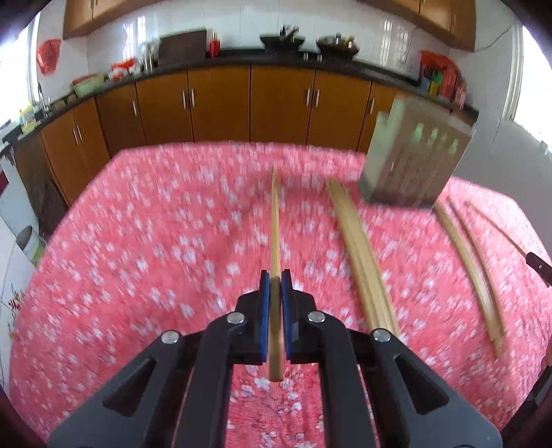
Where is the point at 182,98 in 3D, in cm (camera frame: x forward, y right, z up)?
(101.2, -55.1, 75.2)

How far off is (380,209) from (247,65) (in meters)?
1.125

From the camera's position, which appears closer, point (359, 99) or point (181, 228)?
point (181, 228)

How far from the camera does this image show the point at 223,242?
193 mm

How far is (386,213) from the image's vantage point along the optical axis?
24.2 centimetres

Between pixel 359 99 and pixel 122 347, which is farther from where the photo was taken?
pixel 359 99

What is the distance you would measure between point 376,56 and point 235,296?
2032 millimetres

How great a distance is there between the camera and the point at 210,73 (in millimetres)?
923

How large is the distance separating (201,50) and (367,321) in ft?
5.954

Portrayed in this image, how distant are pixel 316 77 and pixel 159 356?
4.302 feet

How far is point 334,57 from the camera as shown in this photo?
104.8 cm

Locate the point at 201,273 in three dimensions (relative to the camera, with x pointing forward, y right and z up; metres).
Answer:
(0.169, -0.062, -0.041)

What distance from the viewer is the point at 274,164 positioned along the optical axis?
0.296 m

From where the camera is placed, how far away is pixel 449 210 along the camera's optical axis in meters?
0.266

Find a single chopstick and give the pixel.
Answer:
[275, 221]

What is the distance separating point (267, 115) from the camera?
1155mm

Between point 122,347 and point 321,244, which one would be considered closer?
point 122,347

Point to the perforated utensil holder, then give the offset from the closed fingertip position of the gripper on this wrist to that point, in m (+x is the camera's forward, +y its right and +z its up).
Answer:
(413,155), offset (0.064, 0.158, 0.114)

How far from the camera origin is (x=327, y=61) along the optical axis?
104.2cm
